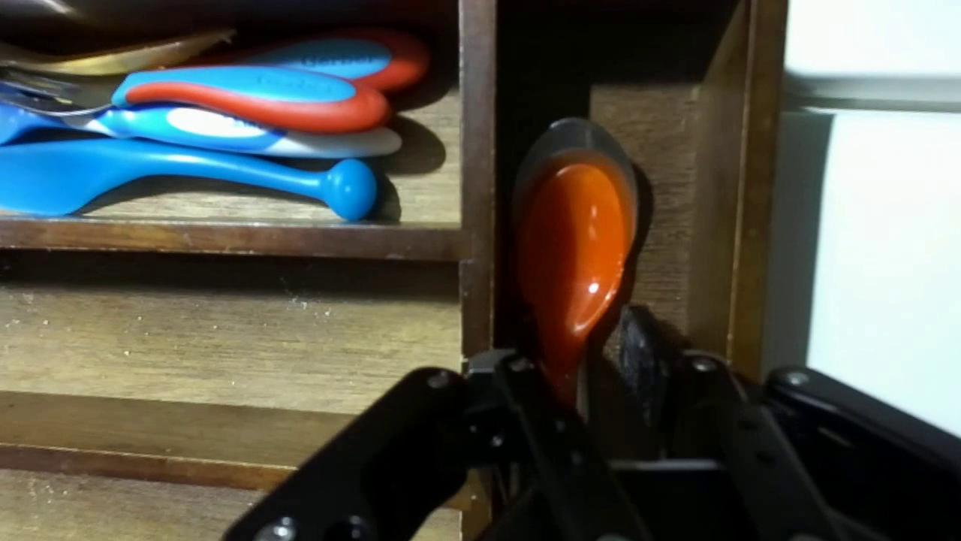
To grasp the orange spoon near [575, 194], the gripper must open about 3.4 cm.
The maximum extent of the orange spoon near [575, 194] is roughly 9.1 cm.
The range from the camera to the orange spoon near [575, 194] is 17.1 cm.
